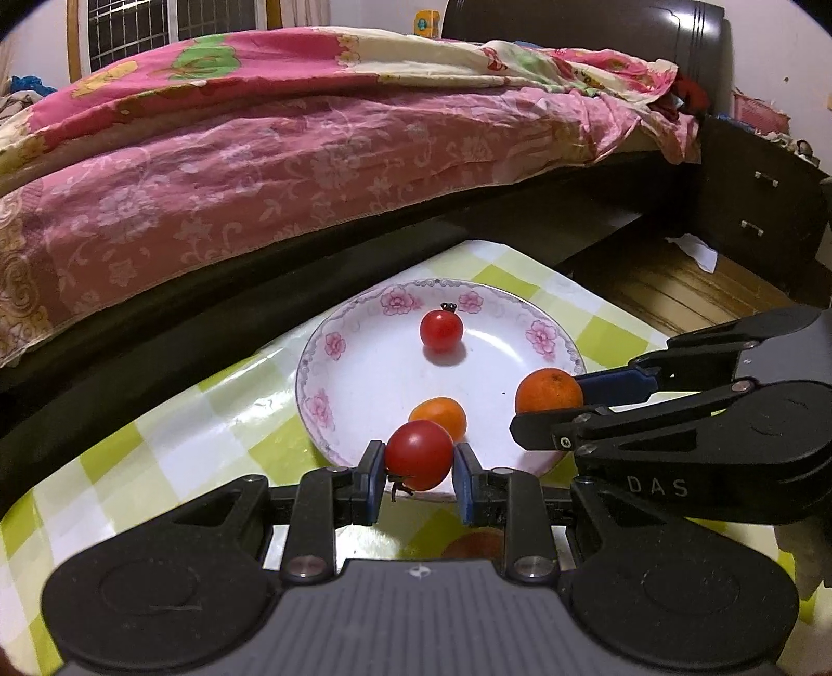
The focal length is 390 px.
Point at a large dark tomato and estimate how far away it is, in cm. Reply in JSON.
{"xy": [420, 449], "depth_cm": 14.9}
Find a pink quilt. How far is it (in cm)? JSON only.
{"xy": [195, 153], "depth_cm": 21.2}
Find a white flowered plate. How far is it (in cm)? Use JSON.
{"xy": [365, 369], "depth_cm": 27.0}
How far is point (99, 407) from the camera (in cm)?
21.0
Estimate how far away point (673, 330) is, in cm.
75.1
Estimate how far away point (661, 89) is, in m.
0.83
